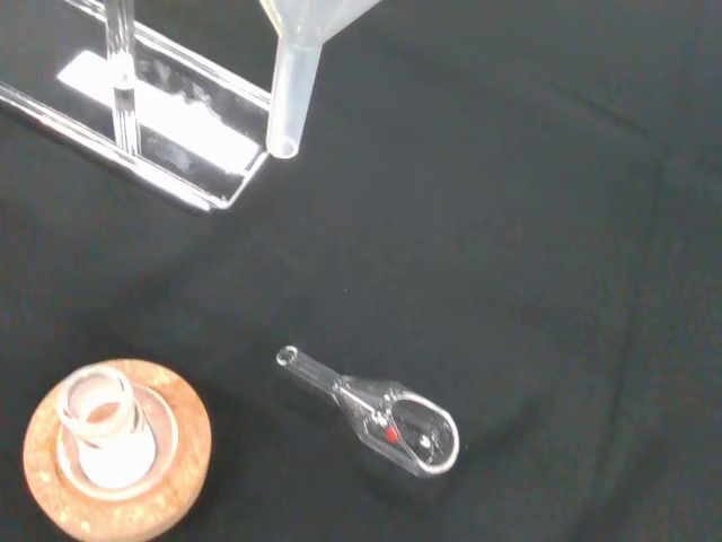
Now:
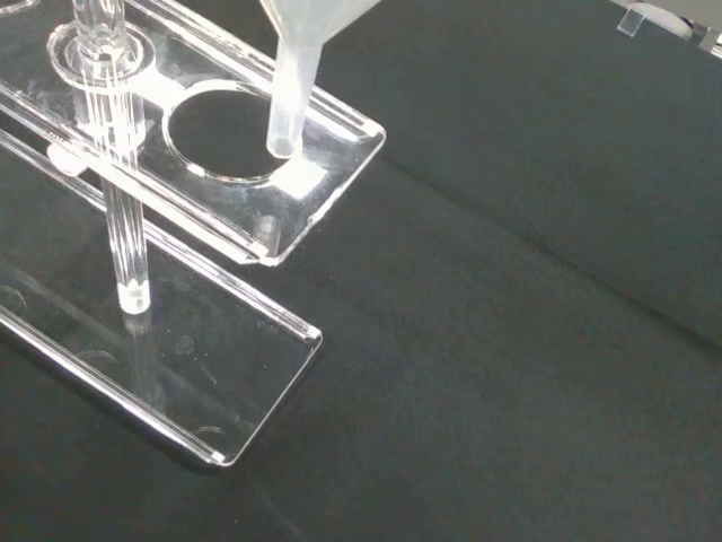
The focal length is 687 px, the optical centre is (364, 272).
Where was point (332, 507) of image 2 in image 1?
[316, 240]
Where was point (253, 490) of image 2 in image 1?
[247, 227]
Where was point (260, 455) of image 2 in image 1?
[250, 202]
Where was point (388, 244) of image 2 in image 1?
[348, 41]
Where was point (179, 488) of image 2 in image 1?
[183, 224]
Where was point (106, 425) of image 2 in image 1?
[111, 176]
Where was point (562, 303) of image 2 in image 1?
[505, 91]
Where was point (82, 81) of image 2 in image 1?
out of view
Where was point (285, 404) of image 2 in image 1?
[268, 165]
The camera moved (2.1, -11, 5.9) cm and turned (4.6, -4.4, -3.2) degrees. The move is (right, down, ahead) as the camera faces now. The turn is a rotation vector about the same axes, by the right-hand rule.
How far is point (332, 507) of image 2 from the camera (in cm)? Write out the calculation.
Same point in image 1: (316, 240)
Lens distortion: small
Corrected for the turn = (316, 240) rotated by (-4.6, 4.4, 3.2) degrees = (369, 294)
Shift in y = 294 − 507 = -213 px
Pixels from centre = 294 − 272 = 22 px
Depth = (focal length × move down − pixels from centre × move ahead) ÷ shift = (687 × (-11) − 22 × 5.9) ÷ (-213) = (-7557 − 129.8) ÷ (-213) = -7686.8 ÷ (-213) = 36.1 cm
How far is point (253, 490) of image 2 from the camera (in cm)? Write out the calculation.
Same point in image 1: (247, 227)
Lens distortion: small
Corrected for the turn = (247, 227) rotated by (-4.6, 4.4, 3.2) degrees = (302, 277)
Shift in y = 277 − 490 = -213 px
Pixels from centre = 277 − 272 = 5 px
Depth = (focal length × move down − pixels from centre × move ahead) ÷ shift = (687 × (-11) − 5 × 5.9) ÷ (-213) = (-7557 − 29.5) ÷ (-213) = -7586.5 ÷ (-213) = 35.6 cm
